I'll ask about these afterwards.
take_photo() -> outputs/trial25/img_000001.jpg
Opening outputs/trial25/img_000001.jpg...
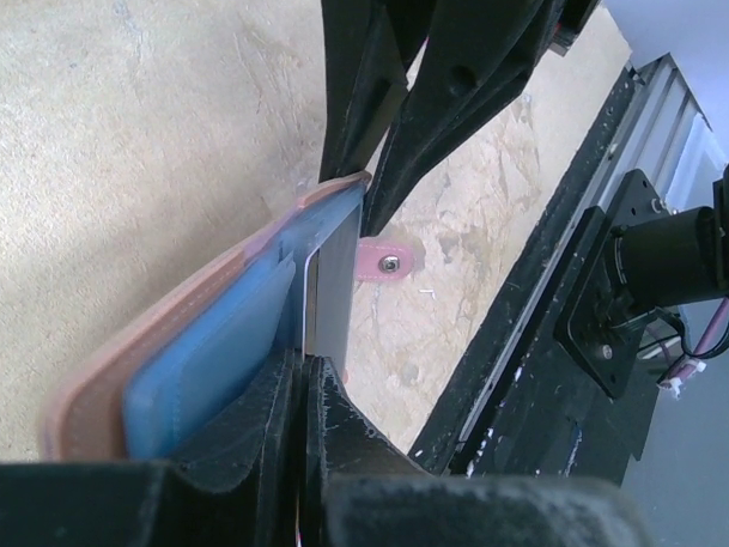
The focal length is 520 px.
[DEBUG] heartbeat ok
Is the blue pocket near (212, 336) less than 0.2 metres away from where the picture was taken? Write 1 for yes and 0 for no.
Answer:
1
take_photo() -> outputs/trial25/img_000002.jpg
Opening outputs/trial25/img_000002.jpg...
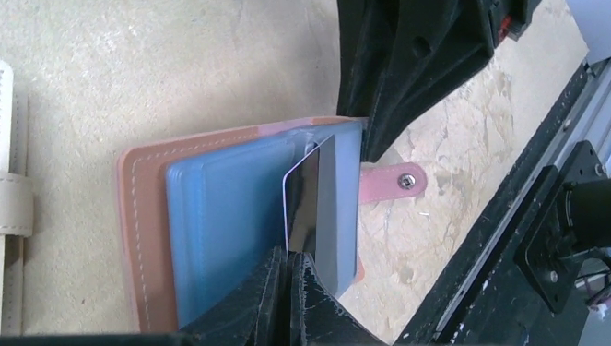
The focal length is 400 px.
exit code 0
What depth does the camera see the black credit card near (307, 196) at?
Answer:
approx. 0.156 metres
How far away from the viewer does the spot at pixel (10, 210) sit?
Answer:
approx. 0.138 metres
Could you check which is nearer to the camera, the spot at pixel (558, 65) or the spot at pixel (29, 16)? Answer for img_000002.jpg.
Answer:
the spot at pixel (29, 16)
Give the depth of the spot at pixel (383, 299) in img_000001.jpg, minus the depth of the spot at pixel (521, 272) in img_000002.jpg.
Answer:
-0.064 metres
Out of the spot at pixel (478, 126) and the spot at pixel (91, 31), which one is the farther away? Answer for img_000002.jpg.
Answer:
the spot at pixel (478, 126)
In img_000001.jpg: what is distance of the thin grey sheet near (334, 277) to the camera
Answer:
approx. 0.161 metres
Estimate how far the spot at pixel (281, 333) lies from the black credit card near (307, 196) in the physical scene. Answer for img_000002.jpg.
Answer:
approx. 0.073 metres
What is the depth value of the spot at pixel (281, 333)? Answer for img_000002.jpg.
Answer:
approx. 0.089 metres
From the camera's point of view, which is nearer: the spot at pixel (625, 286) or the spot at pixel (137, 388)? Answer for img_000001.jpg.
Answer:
the spot at pixel (137, 388)
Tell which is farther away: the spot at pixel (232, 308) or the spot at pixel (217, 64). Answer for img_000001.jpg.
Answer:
the spot at pixel (217, 64)
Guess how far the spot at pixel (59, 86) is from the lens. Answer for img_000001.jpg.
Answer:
approx. 0.191 metres
